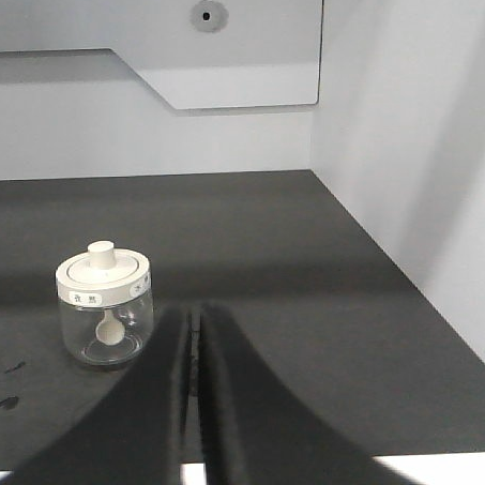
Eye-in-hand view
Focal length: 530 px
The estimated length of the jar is 112 millimeters.
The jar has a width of 77 millimeters.
